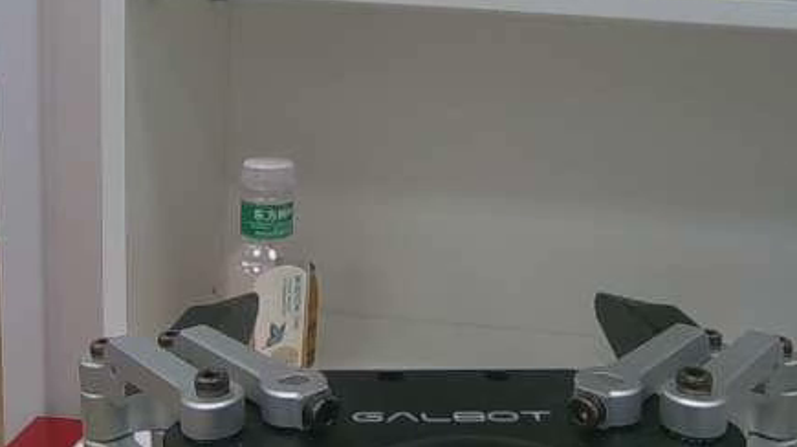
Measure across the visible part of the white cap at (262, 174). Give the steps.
Physical size ≈ 3.7 cm
Edges: (242, 174), (294, 174)
Apparent size = 294 − 242 = 52 px
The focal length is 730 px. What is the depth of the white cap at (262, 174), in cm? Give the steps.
Distance from the camera = focal length × physical size ÷ apparent size = 730 × 3.7 ÷ 52 = 51.9 cm
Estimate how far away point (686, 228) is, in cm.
70.8
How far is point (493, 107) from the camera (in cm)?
70.6
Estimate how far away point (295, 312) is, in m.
0.539
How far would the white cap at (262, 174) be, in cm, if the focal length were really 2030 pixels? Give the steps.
Distance from the camera = focal length × physical size ÷ apparent size = 2030 × 3.7 ÷ 52 = 144.4 cm
